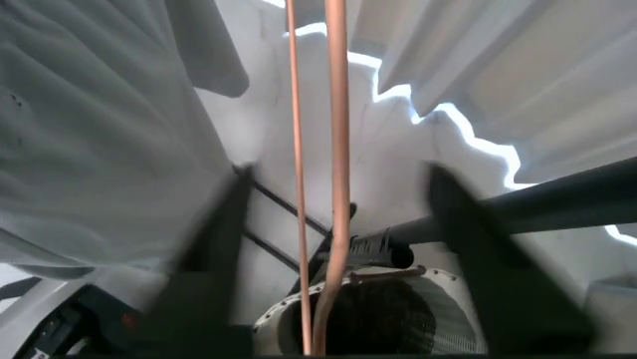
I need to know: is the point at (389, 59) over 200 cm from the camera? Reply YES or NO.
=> NO.
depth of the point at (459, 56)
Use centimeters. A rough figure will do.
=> 91 cm.
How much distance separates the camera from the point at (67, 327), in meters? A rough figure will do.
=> 0.70 m.
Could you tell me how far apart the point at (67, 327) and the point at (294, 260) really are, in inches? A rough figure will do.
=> 23 in.
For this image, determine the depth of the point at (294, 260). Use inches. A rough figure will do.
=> 41 in.
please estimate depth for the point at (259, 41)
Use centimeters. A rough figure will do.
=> 123 cm.
